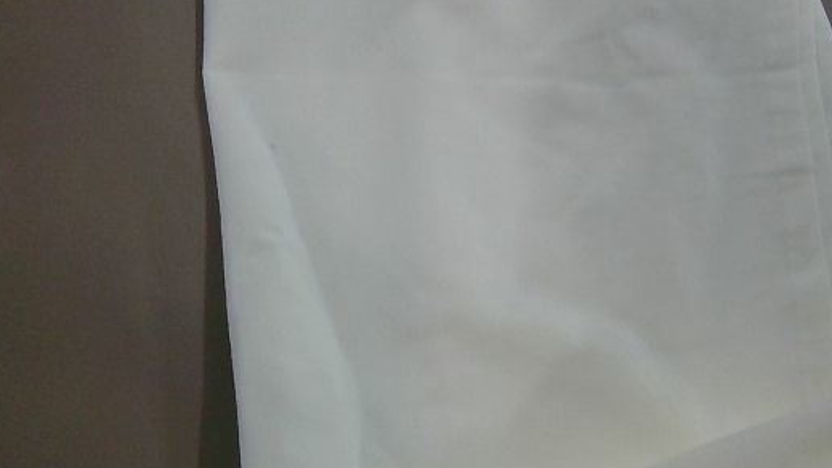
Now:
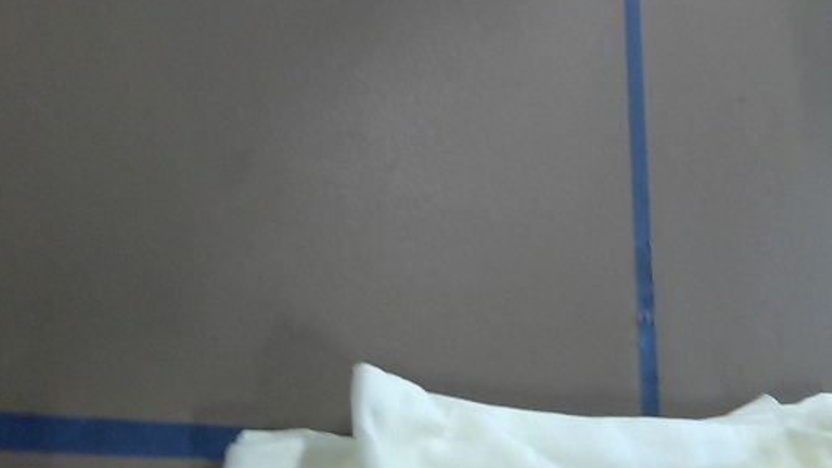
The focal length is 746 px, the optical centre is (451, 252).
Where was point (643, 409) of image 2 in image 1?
out of view
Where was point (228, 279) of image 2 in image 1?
out of view
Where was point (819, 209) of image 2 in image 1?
out of view
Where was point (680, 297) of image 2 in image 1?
out of view
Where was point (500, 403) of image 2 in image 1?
out of view
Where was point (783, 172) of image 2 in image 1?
out of view
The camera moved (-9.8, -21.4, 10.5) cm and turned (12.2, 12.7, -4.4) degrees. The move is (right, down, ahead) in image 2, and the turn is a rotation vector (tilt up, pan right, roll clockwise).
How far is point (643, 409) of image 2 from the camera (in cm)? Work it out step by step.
Same point in image 1: out of view, so can't triangulate
Depth ≈ 29.9 cm
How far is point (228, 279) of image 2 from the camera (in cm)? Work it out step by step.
Same point in image 1: out of view, so can't triangulate
Depth ≈ 22.8 cm
